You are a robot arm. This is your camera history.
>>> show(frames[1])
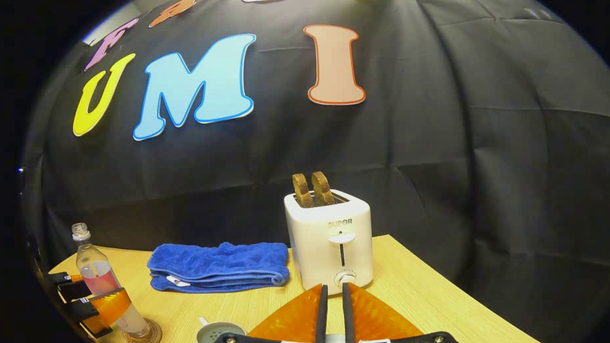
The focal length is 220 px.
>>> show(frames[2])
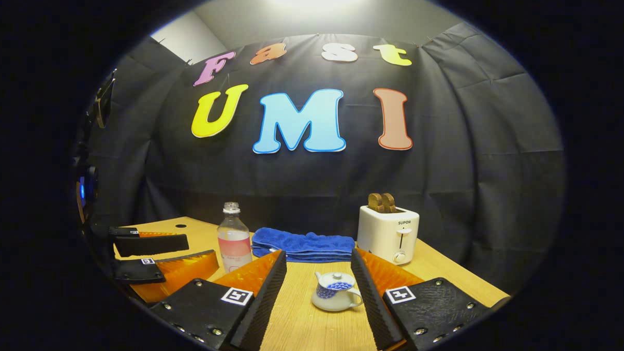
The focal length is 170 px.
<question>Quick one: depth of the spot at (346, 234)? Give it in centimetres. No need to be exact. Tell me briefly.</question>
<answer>Close to 57 cm.</answer>
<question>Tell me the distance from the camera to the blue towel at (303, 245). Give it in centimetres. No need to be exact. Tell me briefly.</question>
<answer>45 cm or so.</answer>
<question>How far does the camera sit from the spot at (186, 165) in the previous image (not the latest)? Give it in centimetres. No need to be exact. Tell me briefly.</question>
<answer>That's 46 cm.</answer>
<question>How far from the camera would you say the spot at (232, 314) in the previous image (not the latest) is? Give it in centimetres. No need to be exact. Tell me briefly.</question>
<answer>I'd estimate 24 cm.</answer>
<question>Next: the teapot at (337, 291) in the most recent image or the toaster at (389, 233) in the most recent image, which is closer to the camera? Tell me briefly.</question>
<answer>It looks like the teapot is nearer.</answer>
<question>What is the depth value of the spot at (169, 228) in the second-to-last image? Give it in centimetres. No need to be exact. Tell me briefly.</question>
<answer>Looks like 46 cm.</answer>
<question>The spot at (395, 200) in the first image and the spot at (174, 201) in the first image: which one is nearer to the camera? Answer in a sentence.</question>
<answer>The spot at (174, 201) in the first image is nearer the lens.</answer>
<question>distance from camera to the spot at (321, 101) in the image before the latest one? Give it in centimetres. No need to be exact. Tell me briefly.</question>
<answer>I'd say 51 cm.</answer>
